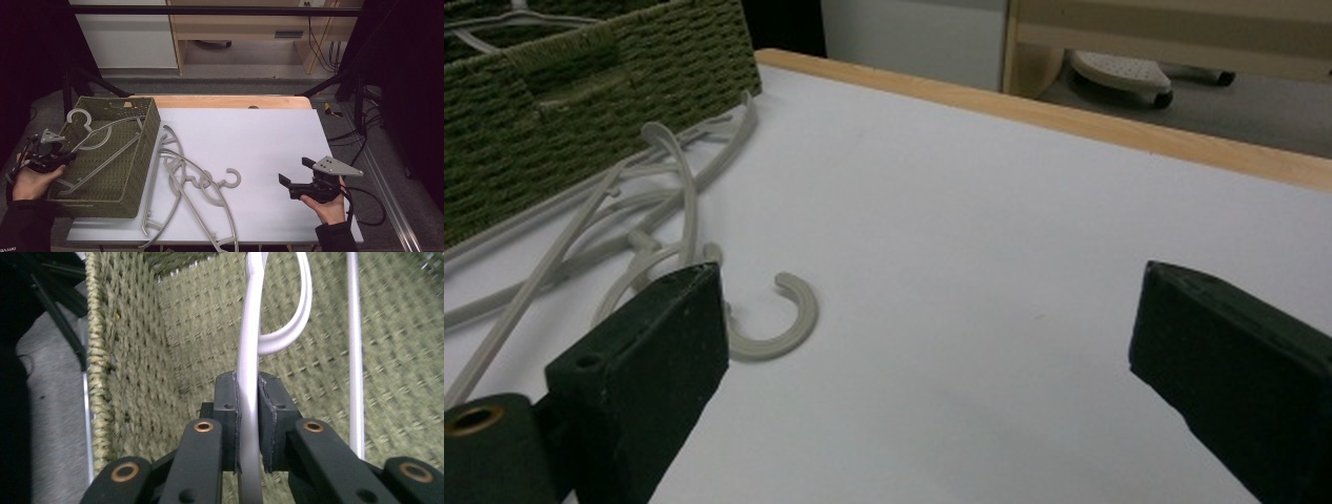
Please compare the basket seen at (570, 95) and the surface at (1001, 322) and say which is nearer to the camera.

The surface at (1001, 322), I think.

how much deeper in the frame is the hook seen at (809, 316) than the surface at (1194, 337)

Looks like 200 millimetres.

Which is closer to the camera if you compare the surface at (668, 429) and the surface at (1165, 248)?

The surface at (668, 429).

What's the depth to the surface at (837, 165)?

Maybe 413 millimetres.

